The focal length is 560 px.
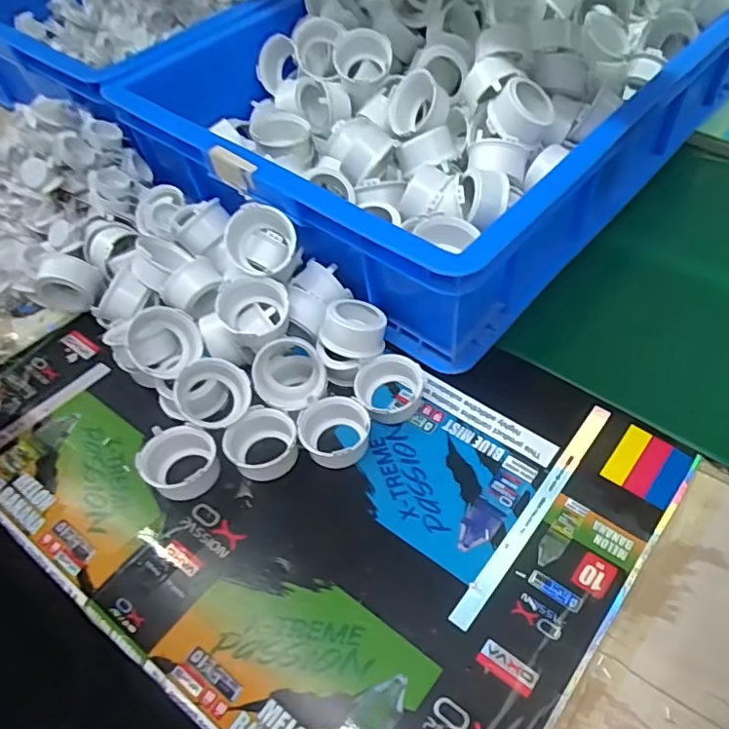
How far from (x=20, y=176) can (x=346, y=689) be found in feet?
1.773

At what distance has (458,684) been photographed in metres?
0.315

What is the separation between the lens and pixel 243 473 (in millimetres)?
424

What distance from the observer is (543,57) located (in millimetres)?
493

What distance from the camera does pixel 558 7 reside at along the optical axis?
1.888 feet

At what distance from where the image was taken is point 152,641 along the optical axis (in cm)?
35.3

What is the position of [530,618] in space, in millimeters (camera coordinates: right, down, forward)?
(110, 168, 337)

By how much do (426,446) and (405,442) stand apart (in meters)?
0.017

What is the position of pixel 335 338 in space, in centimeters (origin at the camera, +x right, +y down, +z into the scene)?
(-2.1, -1.6, 45.5)

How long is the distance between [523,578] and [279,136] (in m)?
0.434

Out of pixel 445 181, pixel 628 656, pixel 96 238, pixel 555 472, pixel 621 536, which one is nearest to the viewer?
pixel 628 656

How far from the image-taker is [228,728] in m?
0.313

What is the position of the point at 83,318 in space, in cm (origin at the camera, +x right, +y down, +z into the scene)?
(-25.9, -3.7, 55.5)

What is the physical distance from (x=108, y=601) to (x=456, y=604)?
236 millimetres

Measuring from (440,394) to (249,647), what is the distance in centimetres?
23.6

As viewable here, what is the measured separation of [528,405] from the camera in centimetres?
43.6

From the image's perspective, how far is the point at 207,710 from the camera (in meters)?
0.322

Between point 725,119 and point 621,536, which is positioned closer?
point 621,536

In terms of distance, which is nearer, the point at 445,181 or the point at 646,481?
the point at 646,481

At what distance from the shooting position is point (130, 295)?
0.500 meters

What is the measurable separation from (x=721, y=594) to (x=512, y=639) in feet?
0.466

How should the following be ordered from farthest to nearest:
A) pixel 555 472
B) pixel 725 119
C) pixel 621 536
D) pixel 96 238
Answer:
pixel 725 119
pixel 96 238
pixel 555 472
pixel 621 536

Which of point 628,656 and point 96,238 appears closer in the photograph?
point 628,656
